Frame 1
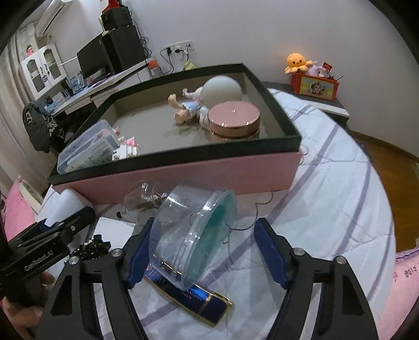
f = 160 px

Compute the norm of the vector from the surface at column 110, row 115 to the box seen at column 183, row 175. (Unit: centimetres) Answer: 27.1 cm.
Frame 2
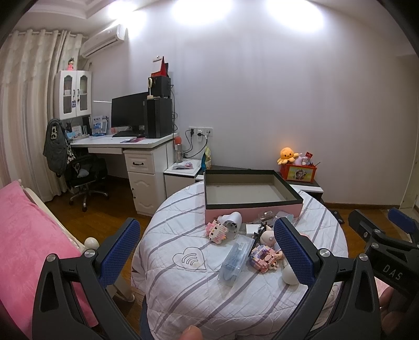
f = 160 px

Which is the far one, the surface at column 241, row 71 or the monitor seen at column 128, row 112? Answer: The monitor seen at column 128, row 112.
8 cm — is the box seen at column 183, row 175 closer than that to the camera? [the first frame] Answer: No.
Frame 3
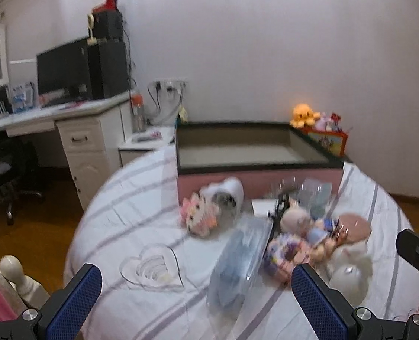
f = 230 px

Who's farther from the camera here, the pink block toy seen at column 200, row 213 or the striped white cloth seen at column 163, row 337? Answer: The pink block toy.
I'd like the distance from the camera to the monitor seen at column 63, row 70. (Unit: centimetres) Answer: 131.1 cm.
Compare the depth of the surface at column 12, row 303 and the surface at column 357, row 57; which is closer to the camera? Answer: The surface at column 12, row 303.
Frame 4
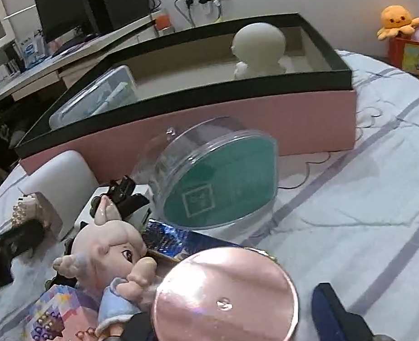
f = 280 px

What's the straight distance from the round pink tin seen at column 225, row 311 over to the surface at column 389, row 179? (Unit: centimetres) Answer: 13.4 cm.
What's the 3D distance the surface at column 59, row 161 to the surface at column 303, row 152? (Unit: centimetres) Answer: 17.7 cm.
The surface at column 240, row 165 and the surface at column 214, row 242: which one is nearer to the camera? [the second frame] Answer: The surface at column 214, row 242.
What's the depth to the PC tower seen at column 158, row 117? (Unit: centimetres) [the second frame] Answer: 133.6 cm.
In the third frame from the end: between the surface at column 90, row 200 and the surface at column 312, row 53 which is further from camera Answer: The surface at column 90, row 200.
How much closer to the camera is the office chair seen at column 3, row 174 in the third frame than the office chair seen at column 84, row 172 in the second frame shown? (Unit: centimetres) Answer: 24.6 cm.
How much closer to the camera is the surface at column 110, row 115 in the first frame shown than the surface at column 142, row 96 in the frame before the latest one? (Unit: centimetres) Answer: 125.2 cm.
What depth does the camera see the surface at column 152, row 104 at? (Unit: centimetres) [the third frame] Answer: 154.7 cm.
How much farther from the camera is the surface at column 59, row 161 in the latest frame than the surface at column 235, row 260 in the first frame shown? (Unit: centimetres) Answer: 8.0 cm.
